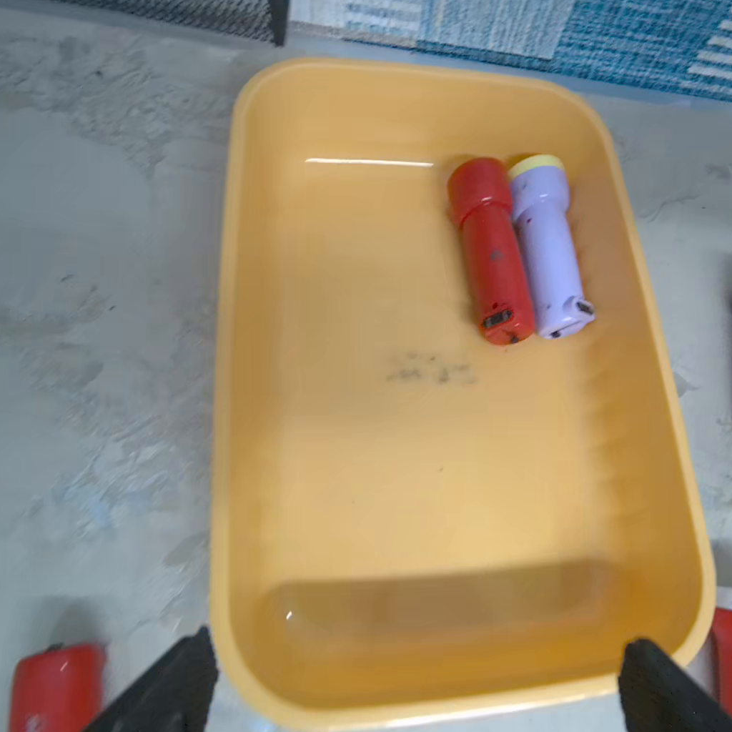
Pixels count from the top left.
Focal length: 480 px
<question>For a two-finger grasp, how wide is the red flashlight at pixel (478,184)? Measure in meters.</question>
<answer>~0.037 m.</answer>
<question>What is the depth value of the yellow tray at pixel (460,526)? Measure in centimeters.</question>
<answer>~30.1 cm.</answer>
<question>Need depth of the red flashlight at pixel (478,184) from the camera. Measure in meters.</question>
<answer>~0.338 m.</answer>
